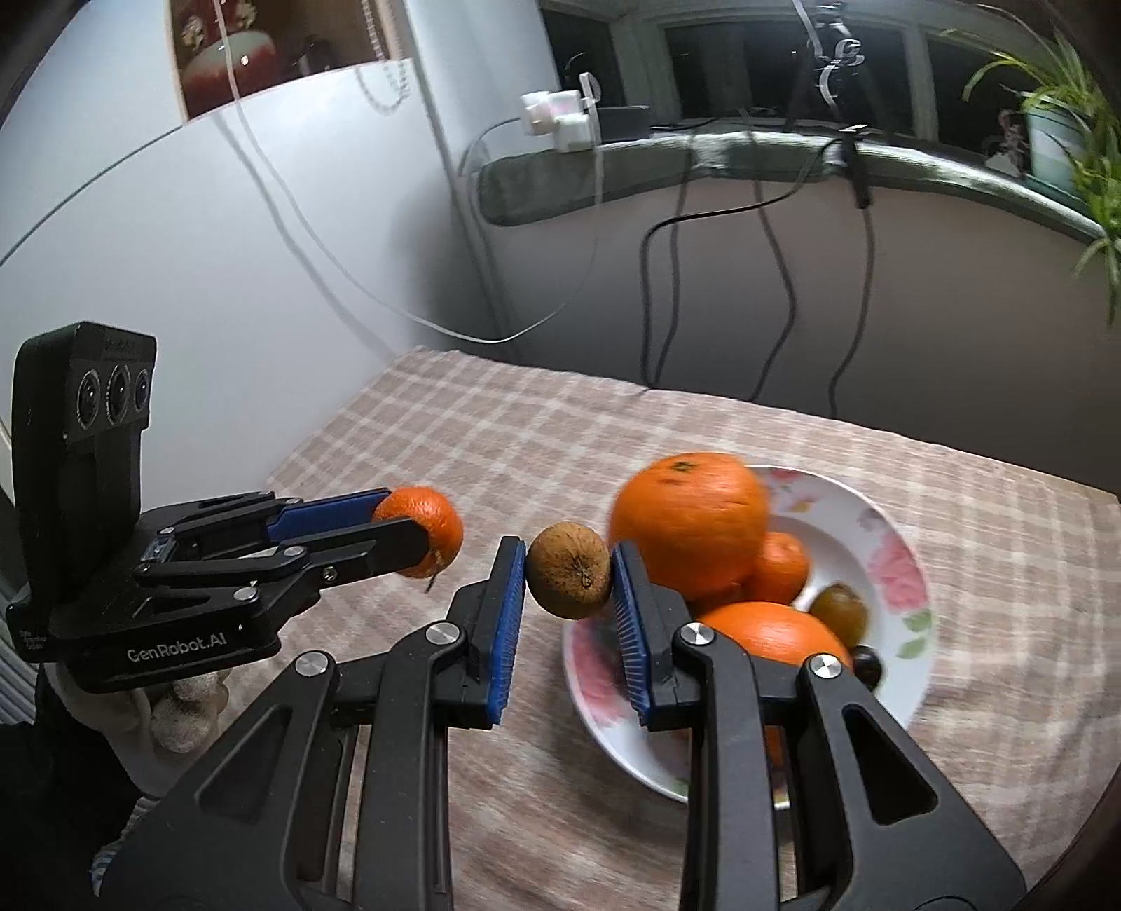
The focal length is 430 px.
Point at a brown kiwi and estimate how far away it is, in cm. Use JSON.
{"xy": [568, 571], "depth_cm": 11.2}
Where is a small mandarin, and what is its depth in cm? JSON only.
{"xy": [781, 567], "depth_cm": 17.8}
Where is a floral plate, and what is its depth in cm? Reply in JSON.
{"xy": [890, 560], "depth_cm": 16.7}
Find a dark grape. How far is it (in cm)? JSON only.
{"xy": [867, 662], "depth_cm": 13.0}
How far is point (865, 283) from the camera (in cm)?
31.0
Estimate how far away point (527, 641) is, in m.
0.218
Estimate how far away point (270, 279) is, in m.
0.357
